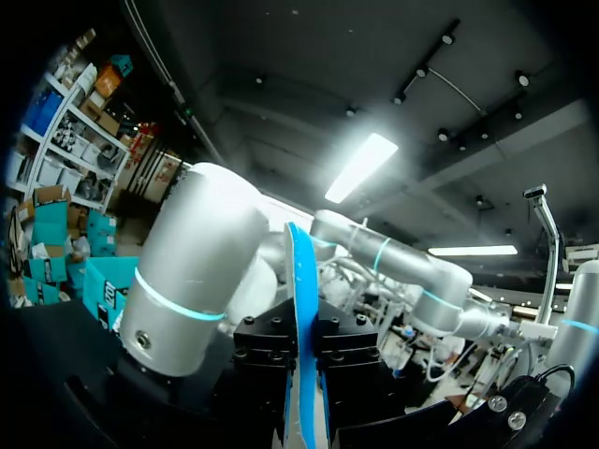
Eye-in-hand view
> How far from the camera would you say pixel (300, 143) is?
10.5 feet
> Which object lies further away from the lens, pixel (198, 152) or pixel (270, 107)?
Pixel (198, 152)
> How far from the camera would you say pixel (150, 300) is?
0.4 feet
